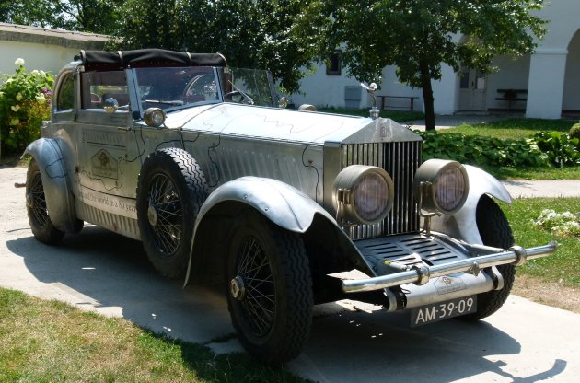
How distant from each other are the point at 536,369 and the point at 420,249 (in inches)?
39.0

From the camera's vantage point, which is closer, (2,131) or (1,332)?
(1,332)

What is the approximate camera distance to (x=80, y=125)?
6707 millimetres

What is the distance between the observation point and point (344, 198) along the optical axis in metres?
4.29

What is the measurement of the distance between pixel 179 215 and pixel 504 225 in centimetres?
227

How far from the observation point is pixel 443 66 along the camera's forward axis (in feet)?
77.1

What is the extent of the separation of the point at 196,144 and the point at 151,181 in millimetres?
474

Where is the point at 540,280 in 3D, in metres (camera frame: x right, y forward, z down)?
(2.12, 6.16, 0.75)

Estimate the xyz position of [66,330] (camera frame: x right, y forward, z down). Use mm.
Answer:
(-1471, 4812, 913)

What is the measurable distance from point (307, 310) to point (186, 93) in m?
2.94

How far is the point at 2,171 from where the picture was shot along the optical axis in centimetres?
1220

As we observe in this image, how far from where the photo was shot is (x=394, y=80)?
25.5 m

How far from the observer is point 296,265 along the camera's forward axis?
13.4 ft

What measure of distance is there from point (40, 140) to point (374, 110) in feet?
12.8

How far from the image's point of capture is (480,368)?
14.4ft

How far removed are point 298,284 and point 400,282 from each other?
554 millimetres

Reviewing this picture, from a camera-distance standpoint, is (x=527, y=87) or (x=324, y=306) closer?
(x=324, y=306)

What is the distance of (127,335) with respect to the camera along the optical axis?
187 inches

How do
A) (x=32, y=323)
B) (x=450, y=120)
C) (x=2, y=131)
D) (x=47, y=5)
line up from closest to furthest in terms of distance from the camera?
(x=32, y=323) < (x=2, y=131) < (x=450, y=120) < (x=47, y=5)

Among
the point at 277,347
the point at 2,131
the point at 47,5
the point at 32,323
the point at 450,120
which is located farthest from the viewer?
the point at 47,5

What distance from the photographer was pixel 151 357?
14.4 ft

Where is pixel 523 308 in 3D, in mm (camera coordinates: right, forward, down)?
(1773, 5547, 892)

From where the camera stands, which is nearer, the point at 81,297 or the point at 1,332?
the point at 1,332
